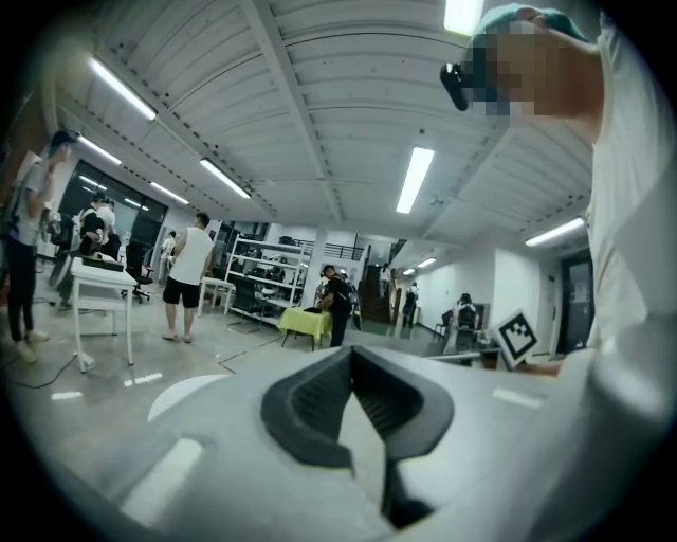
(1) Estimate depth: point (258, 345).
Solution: around 2.25 m
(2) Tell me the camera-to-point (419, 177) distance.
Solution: around 1.58 m
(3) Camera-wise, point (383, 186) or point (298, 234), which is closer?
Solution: point (383, 186)
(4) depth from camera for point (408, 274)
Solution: around 5.13 m
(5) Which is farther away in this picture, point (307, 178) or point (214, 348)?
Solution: point (307, 178)
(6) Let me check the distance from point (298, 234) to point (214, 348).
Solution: around 4.39 m
